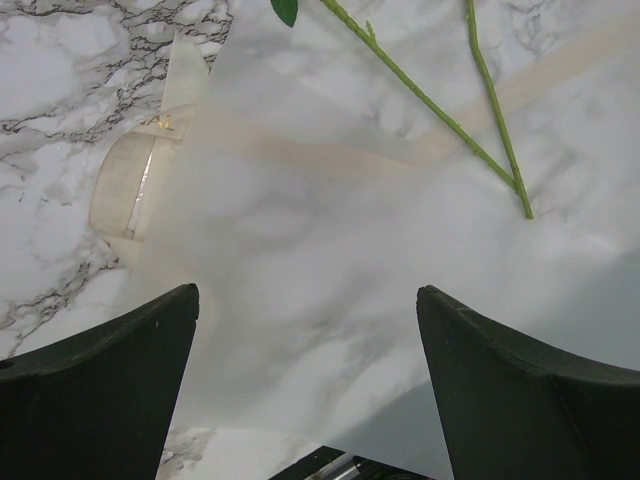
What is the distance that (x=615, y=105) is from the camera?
327 mm

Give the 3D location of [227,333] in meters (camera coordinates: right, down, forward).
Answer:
(-0.072, 0.068, 0.298)

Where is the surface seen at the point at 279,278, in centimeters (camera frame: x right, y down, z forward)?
(-3.3, 2.5, 29.7)

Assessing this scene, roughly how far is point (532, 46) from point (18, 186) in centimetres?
37.9

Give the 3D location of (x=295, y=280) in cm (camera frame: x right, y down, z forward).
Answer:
(-2.1, 2.7, 30.0)

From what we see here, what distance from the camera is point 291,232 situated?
0.291 meters

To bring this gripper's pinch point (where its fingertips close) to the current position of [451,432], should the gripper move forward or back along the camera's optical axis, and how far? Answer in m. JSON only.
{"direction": "back", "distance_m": 0.036}

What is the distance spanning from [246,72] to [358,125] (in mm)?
85

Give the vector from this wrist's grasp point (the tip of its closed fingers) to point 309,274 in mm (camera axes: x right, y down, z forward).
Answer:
(-4, 4, 152)

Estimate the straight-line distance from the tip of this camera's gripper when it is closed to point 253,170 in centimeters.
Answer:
15.1

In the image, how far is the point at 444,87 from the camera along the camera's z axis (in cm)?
29.2

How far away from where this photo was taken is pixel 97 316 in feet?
0.903

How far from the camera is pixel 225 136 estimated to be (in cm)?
26.6

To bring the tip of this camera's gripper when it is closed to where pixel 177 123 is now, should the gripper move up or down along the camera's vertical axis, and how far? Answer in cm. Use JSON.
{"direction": "up", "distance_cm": 9.9}

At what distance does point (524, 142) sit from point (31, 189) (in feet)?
1.184

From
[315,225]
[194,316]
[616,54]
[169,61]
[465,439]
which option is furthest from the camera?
[616,54]

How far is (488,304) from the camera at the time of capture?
343mm

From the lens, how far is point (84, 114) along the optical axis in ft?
0.807

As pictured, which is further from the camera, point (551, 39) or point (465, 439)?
point (551, 39)

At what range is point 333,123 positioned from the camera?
0.280 m

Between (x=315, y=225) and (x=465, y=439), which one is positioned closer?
(x=465, y=439)

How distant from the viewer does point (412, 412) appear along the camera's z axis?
0.352m

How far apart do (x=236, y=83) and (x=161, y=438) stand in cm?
22.0

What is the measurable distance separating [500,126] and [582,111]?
0.259 ft

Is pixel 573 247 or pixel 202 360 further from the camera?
pixel 573 247

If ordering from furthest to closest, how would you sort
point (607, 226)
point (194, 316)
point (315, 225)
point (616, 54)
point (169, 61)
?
point (607, 226) > point (616, 54) > point (315, 225) > point (169, 61) > point (194, 316)

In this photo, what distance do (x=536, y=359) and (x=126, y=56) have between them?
0.274m
